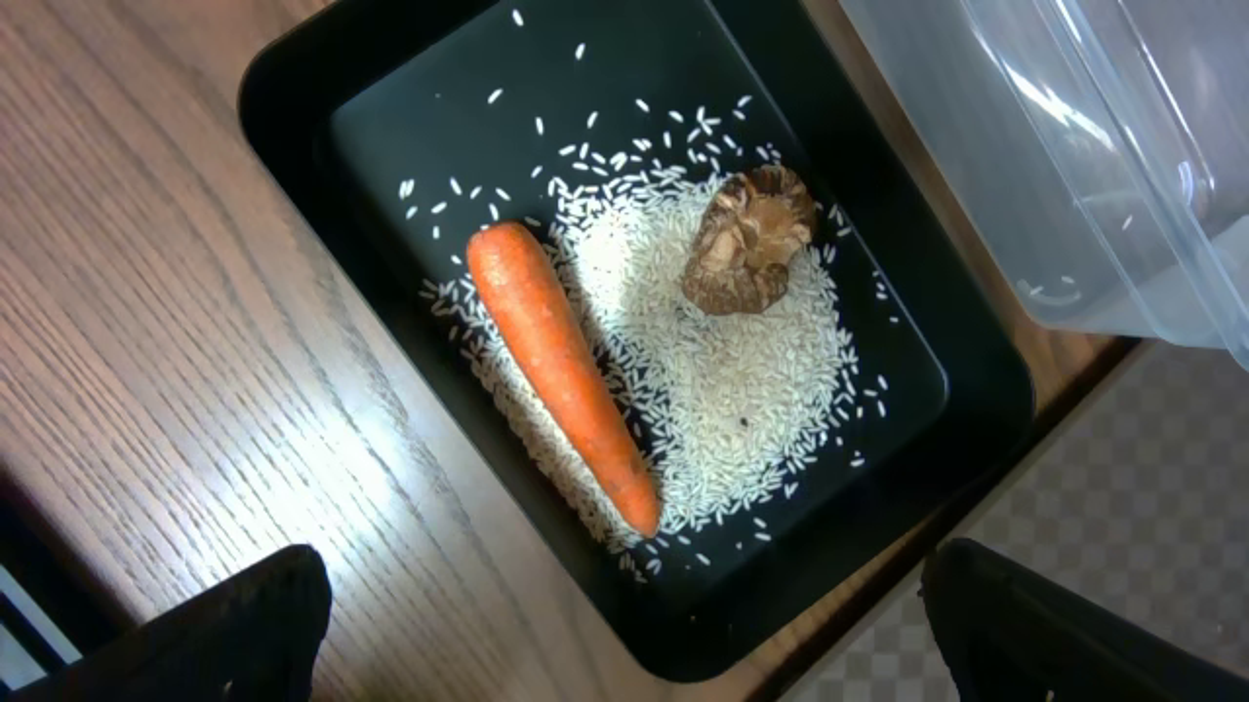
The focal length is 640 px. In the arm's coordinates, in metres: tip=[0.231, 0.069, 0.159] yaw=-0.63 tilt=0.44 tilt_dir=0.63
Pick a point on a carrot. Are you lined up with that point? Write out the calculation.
Carrot: pixel (510, 266)
Where the gripper would land: (571, 424)
Offset right in the image ~ -0.023 m
Offset up in the image ~ 0.059 m
Image right, in the arm's axes = (cos(yaw), sin(yaw)) = (cos(-0.63), sin(-0.63)) = (0.808, -0.589)
Image up, in the arm's axes = (-sin(yaw), cos(yaw)) = (0.589, 0.808)
Move = offset right * image right + offset up * image up = -0.023 * (0.808, -0.589) + 0.059 * (0.589, 0.808) = (0.016, 0.061) m
Target = tip + move = (0.231, 0.069) + (0.016, 0.061) = (0.247, 0.130) m
Length of the move = sqrt(0.016**2 + 0.061**2) = 0.063 m
Lined up (within 0.02 m)? 0.063 >= 0.02, so no
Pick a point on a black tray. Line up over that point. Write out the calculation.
Black tray: pixel (365, 114)
Where the gripper would land: (571, 424)
Offset right in the image ~ -0.081 m
Offset up in the image ~ 0.119 m
Image right, in the arm's axes = (cos(yaw), sin(yaw)) = (cos(-0.63), sin(-0.63)) = (0.808, -0.589)
Image up, in the arm's axes = (-sin(yaw), cos(yaw)) = (0.589, 0.808)
Move = offset right * image right + offset up * image up = -0.081 * (0.808, -0.589) + 0.119 * (0.589, 0.808) = (0.005, 0.144) m
Target = tip + move = (0.231, 0.069) + (0.005, 0.144) = (0.236, 0.213) m
Length of the move = sqrt(0.005**2 + 0.144**2) = 0.144 m
Lined up before the move (within 0.02 m)? 0.144 >= 0.02, so no
